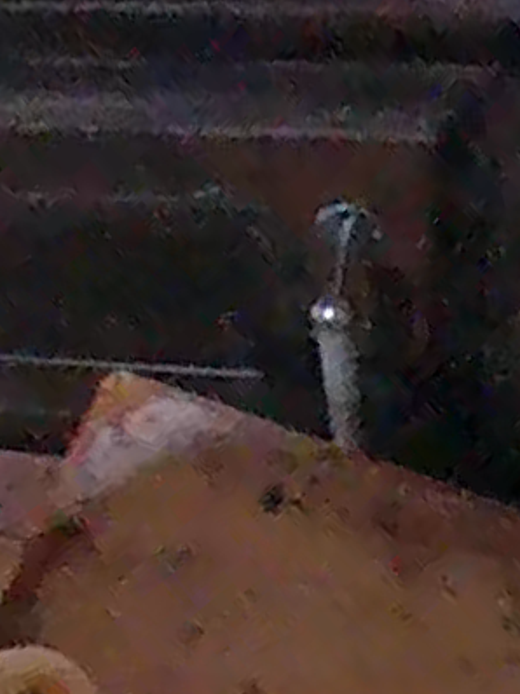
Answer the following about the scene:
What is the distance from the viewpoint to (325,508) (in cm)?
67.4

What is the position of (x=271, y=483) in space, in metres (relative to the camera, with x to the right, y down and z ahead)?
(0.007, 0.083, 0.675)

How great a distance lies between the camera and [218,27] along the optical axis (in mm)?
684

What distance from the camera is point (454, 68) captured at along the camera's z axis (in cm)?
68.5

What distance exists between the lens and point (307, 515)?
669 mm

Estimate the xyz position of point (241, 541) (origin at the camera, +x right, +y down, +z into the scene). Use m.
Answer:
(-0.010, 0.114, 0.648)

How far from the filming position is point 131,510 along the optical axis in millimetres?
642

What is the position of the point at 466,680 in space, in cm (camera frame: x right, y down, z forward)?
(11.8, 19.0, 62.4)

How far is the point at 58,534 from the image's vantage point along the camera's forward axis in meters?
0.642

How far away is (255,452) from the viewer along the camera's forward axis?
2.258 ft

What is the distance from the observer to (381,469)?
704 millimetres

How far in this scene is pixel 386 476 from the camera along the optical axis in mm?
702
